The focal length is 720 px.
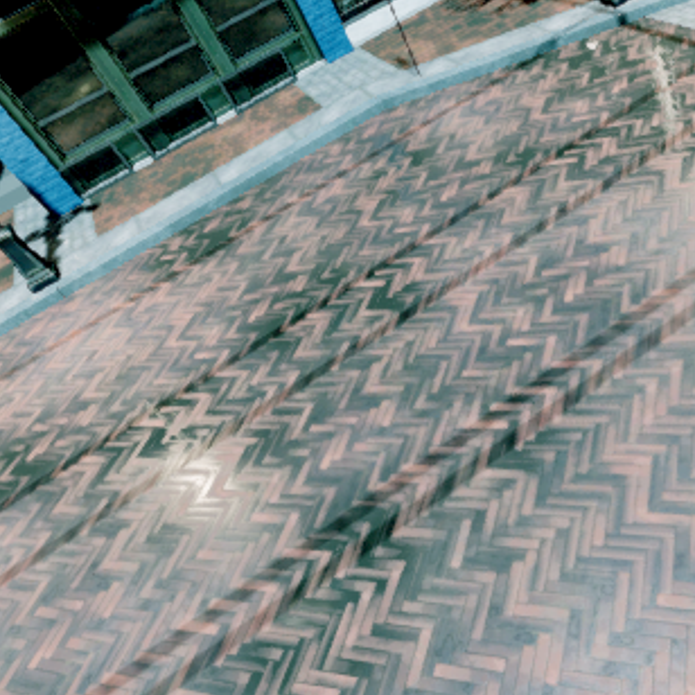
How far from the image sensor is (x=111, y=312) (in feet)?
31.3

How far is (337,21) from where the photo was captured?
11.9m

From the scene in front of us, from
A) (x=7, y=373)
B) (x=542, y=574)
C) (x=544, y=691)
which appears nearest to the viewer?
(x=544, y=691)

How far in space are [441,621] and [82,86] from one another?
33.2 ft

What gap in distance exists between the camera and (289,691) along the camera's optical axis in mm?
4827

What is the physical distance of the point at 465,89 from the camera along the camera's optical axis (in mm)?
9756

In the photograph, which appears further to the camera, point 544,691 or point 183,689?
point 183,689

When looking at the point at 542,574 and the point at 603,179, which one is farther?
the point at 603,179

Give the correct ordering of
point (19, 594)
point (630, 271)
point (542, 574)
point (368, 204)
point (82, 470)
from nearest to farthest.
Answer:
point (542, 574), point (630, 271), point (19, 594), point (82, 470), point (368, 204)

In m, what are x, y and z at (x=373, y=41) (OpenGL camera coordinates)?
(0.50, 5.23, -12.22)

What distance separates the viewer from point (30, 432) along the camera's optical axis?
841 cm

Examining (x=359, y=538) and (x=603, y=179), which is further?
(x=603, y=179)

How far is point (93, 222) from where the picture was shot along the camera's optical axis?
11515 millimetres

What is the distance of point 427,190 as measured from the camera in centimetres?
832

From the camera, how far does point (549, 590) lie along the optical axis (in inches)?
173

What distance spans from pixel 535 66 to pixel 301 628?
7.64 meters

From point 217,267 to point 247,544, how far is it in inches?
167

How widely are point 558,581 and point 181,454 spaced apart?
381 cm

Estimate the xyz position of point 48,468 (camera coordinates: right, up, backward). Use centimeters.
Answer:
(-281, -115, -780)

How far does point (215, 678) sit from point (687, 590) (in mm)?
3141

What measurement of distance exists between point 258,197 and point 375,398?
15.6ft

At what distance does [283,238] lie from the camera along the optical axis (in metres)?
9.01

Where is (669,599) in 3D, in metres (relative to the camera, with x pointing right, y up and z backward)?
(1.87, -1.46, -3.99)
